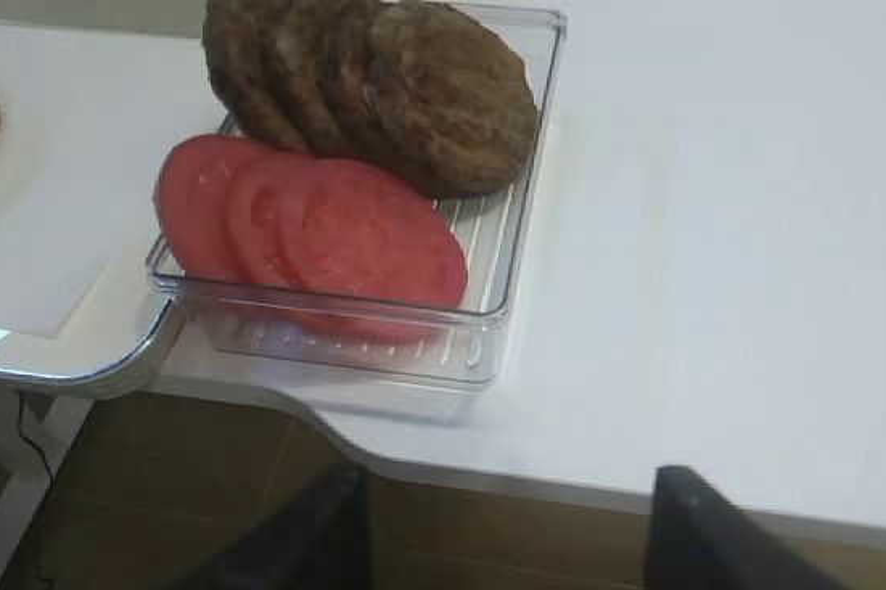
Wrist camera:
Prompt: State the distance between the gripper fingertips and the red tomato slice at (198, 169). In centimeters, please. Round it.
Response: about 23 centimeters

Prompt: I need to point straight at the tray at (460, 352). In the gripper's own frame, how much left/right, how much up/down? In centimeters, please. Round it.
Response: 2 centimeters left, 5 centimeters down

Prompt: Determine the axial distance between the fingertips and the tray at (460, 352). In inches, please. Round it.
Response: about 8 inches

